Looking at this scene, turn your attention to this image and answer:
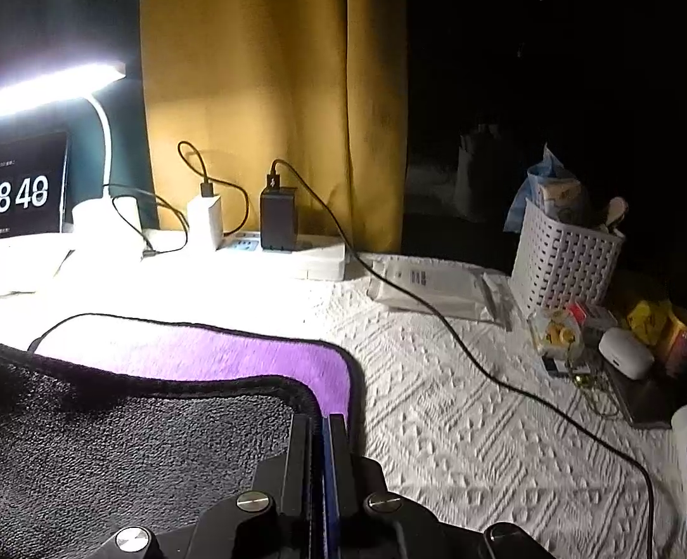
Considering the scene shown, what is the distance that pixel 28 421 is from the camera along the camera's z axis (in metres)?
0.133

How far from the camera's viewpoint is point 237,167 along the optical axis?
17.95 inches

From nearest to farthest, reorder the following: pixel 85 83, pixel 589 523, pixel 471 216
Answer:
1. pixel 589 523
2. pixel 85 83
3. pixel 471 216

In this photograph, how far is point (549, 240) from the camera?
359 mm

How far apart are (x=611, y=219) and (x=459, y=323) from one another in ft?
0.715

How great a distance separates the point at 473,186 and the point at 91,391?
17.60 inches

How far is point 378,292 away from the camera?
0.398 meters

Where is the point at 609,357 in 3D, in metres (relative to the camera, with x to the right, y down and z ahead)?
(0.260, 0.067, 0.311)

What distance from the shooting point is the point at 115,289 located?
1.254ft

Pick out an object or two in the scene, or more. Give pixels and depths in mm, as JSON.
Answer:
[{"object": "white basket", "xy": [565, 263], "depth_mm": 359}]

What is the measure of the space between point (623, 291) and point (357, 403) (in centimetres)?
38.5

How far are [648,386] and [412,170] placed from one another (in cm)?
35.6

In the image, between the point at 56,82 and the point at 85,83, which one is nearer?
the point at 56,82

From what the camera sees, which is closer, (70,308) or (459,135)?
(70,308)

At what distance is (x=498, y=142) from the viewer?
0.427 meters

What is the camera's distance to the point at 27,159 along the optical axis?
16.33 inches

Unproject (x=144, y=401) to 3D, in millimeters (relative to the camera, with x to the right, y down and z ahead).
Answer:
(-85, 51, 146)

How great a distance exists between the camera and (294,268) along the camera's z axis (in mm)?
434
